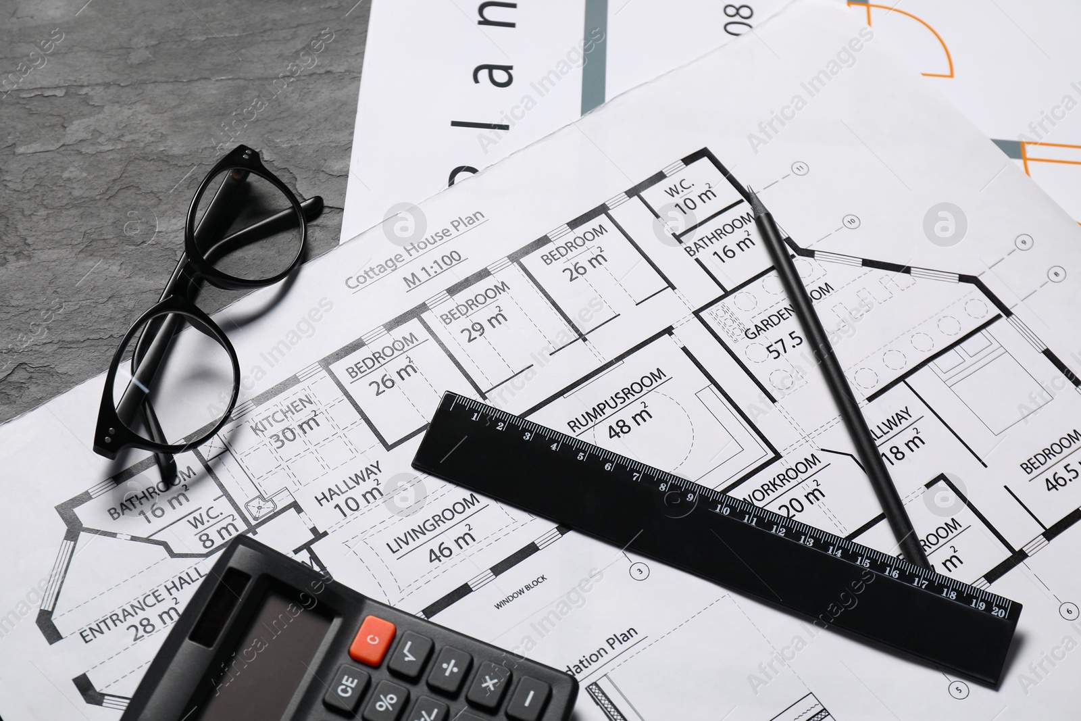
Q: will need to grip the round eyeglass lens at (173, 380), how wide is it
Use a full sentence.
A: The true width of the round eyeglass lens at (173, 380) is 46mm.
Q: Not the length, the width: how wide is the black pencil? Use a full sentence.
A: The black pencil has a width of 6mm.
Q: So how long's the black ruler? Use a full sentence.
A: Taking its longest dimension, the black ruler measures about 208mm.
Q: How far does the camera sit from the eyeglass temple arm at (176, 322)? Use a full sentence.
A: From the lens, the eyeglass temple arm at (176, 322) is about 370mm away.
